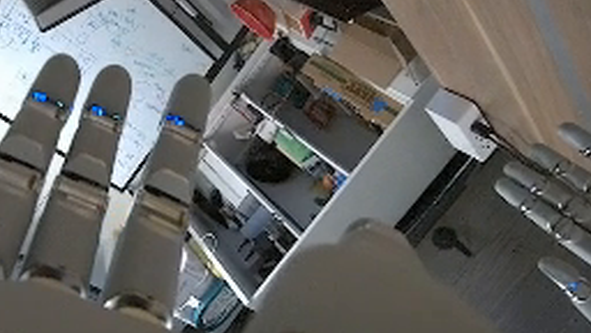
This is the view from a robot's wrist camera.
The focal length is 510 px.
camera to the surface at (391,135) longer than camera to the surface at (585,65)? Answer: Yes.
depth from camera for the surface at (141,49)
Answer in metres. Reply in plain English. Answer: The surface at (141,49) appears at a camera distance of 2.17 meters.
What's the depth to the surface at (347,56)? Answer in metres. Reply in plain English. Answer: The distance between the lens and the surface at (347,56) is 2.21 meters.
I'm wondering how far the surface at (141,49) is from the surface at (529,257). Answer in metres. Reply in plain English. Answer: The vector from the surface at (529,257) to the surface at (141,49) has a length of 1.65 meters.
